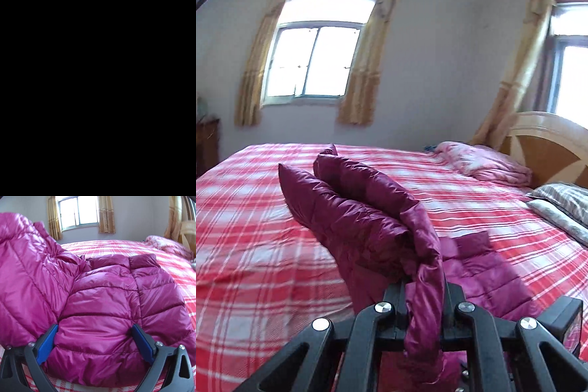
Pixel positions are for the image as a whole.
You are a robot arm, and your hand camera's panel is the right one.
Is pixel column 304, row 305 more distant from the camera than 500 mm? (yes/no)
no

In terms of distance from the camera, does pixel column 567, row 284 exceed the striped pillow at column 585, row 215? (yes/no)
no

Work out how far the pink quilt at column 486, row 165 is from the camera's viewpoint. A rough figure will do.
around 1036 mm

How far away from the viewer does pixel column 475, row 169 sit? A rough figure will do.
around 1029 mm

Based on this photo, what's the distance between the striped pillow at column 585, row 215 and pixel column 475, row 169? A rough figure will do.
around 624 mm

